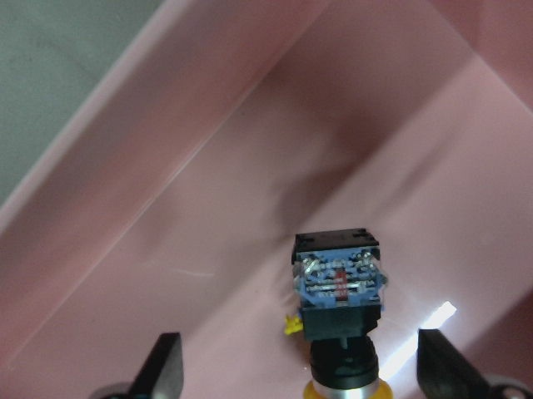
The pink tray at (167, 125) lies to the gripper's left.
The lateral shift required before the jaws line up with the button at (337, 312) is 1.6cm to the right.
